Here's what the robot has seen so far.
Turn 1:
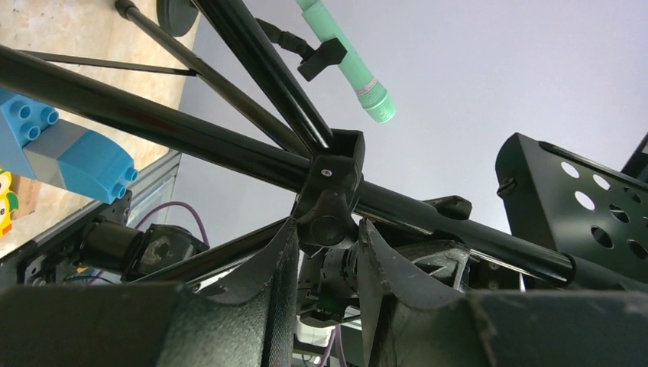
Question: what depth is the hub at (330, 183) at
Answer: 14.6 centimetres

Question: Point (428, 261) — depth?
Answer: 18.9 centimetres

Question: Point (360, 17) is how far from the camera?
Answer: 62.3 centimetres

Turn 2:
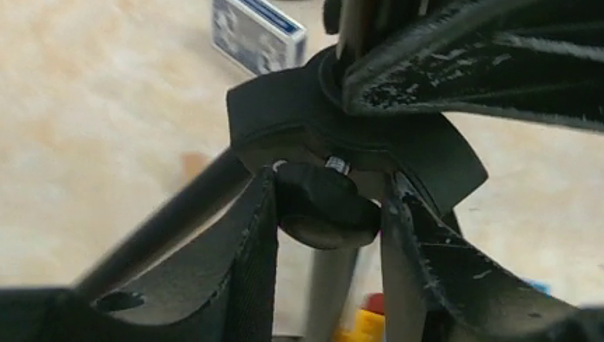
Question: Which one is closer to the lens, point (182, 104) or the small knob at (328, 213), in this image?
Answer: the small knob at (328, 213)

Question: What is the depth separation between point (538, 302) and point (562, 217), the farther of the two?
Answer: 35.5 centimetres

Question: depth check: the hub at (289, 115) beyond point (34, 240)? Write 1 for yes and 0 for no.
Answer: 0

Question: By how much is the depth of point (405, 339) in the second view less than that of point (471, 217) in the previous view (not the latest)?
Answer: 68.5 centimetres

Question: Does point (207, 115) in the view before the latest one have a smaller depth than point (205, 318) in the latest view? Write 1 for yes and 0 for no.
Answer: 0

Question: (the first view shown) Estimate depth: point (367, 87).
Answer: 49.5 centimetres

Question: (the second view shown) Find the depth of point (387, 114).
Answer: 14.3 centimetres

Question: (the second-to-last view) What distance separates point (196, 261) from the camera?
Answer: 15.8 centimetres

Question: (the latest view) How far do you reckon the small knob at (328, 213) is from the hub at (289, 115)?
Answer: 2.8 centimetres

